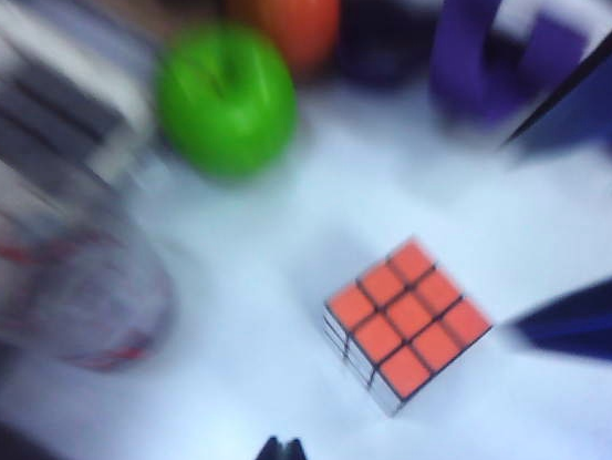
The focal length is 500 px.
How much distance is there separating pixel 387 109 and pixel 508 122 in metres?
0.084

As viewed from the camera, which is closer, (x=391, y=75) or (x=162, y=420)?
(x=162, y=420)

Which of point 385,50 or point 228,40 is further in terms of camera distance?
point 385,50

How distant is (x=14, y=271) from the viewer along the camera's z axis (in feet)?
0.729

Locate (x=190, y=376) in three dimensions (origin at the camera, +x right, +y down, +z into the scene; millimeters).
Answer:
(-65, 83, 286)

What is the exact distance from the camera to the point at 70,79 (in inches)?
12.37

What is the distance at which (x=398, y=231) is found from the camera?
315mm

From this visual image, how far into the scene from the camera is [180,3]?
1.195 ft

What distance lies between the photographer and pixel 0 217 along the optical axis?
0.766ft

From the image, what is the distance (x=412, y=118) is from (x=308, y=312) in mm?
155

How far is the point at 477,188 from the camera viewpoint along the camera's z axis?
32.5cm

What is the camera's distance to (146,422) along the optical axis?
0.277 meters

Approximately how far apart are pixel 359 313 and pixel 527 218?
14.8cm

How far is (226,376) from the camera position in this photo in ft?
0.934

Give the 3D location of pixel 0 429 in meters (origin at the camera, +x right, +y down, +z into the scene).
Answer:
(-0.158, 0.103, 0.266)

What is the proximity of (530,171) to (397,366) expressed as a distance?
179 millimetres

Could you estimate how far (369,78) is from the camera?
340 mm

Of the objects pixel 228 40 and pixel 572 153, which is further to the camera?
pixel 572 153

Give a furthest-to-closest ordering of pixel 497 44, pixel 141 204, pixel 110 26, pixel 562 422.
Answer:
pixel 110 26 > pixel 141 204 > pixel 497 44 > pixel 562 422

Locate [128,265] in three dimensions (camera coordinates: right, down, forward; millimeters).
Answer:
(-81, 16, 235)

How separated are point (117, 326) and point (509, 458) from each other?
0.213 metres

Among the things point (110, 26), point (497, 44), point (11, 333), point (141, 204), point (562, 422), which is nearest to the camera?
point (11, 333)

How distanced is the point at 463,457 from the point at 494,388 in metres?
0.041
